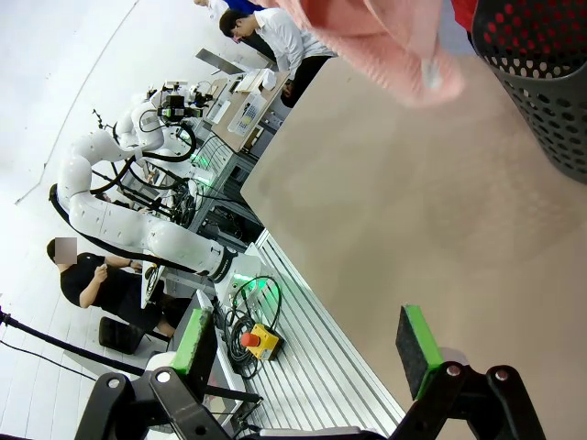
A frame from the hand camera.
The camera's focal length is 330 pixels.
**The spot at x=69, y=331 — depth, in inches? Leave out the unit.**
103.0

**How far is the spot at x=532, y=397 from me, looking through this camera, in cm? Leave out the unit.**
27.1

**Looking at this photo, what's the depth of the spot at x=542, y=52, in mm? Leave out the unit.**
308

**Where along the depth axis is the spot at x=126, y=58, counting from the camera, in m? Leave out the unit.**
3.197

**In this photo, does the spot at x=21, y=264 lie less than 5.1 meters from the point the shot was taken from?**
Yes

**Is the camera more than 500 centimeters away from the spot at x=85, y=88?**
No

